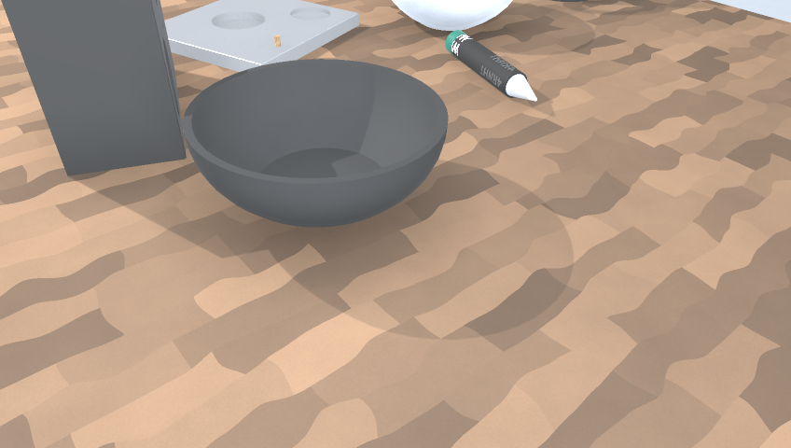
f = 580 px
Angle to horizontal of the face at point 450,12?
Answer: 58 deg
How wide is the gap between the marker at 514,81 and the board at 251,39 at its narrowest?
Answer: 8.7 centimetres
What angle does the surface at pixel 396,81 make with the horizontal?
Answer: 87 deg
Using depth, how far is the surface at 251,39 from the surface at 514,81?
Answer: 19.3 centimetres
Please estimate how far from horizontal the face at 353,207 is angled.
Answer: 69 deg
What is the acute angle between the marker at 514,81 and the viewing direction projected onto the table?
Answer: 26 deg
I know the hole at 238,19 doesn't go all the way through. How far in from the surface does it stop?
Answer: 0.6 centimetres
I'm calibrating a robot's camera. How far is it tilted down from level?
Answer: 38 deg
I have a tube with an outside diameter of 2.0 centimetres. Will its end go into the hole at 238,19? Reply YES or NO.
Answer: YES
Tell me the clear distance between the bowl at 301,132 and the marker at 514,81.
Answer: 10.0 centimetres
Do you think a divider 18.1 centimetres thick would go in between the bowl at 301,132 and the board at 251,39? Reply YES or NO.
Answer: NO
